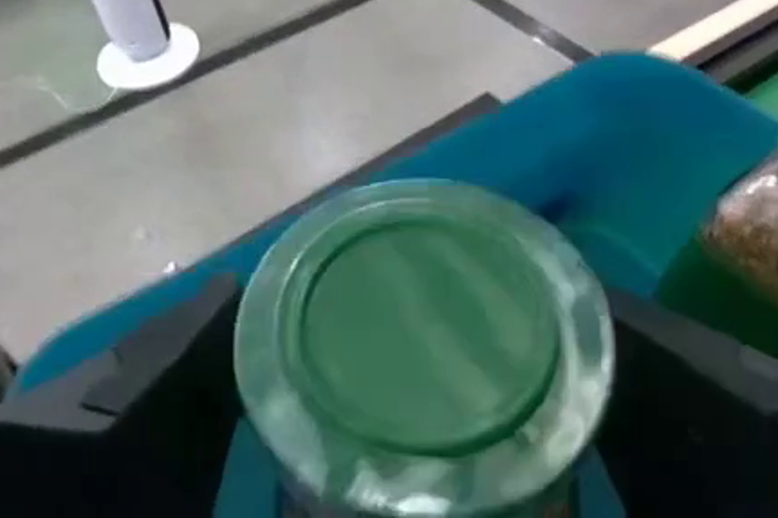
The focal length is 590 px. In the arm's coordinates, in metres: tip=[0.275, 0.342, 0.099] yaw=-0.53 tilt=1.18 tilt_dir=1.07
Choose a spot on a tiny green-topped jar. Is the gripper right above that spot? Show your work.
Tiny green-topped jar: at (423, 334)
Spot straight below the gripper: (399, 301)
Error right in the image: about 0.002 m
Error up in the image: about -0.025 m
Image right, in the arm's axes = (cos(yaw), sin(yaw)) = (cos(-0.53), sin(-0.53)) = (0.863, -0.506)
Image up, in the arm's axes = (-sin(yaw), cos(yaw)) = (0.506, 0.863)
Move = error right * image right + error up * image up = 0.002 * (0.863, -0.506) + (-0.025) * (0.506, 0.863) = (-0.011, -0.023) m
New position = tip + move = (0.275, 0.342) + (-0.011, -0.023) = (0.264, 0.319) m
Length of the move = sqrt((-0.011)^2 + (-0.023)^2) = 0.025 m
Lined up (within 0.02 m)? 0.025 >= 0.02, so no
